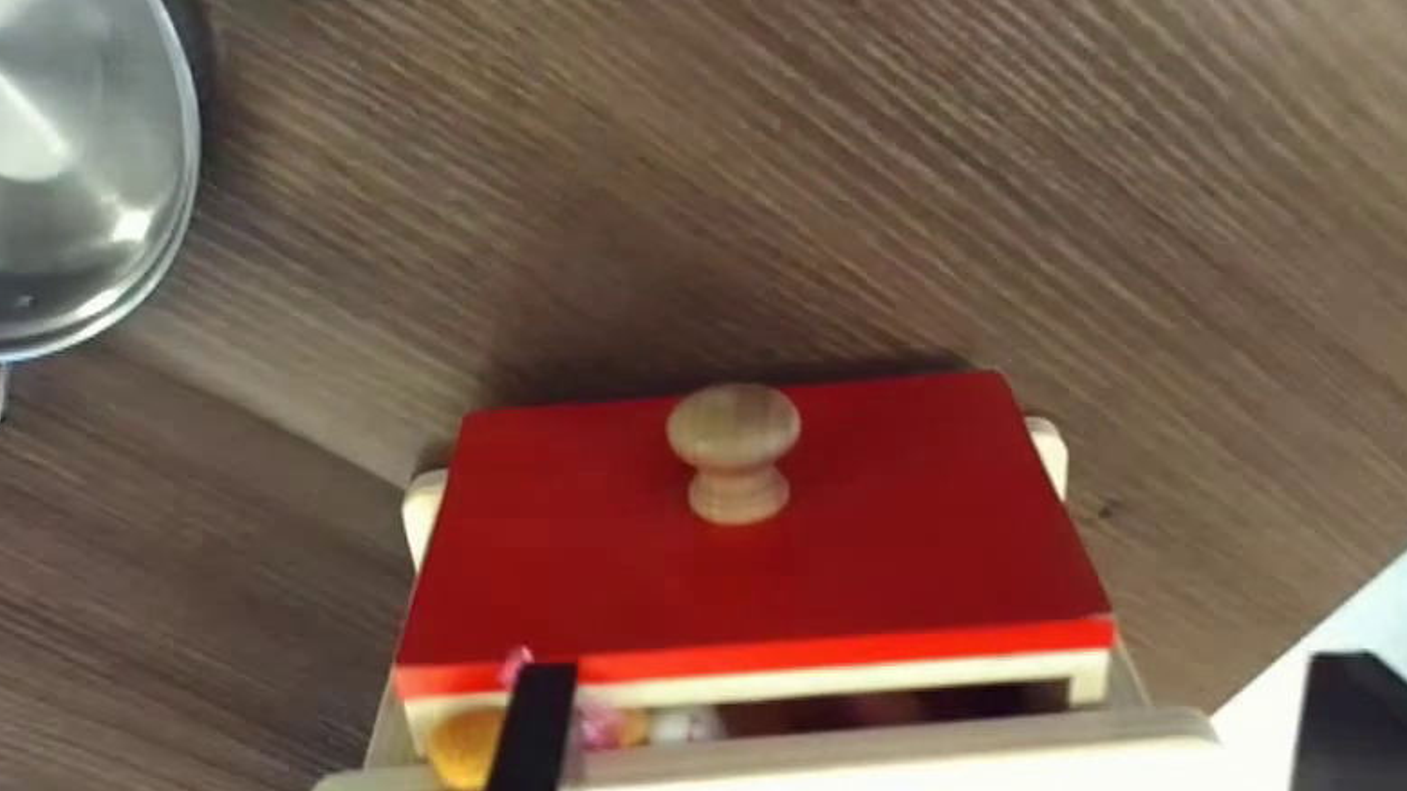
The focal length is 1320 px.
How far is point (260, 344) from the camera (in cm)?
28.8
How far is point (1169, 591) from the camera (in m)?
0.326
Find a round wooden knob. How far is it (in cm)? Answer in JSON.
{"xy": [734, 428], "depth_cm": 22.8}
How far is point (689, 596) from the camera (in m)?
0.212
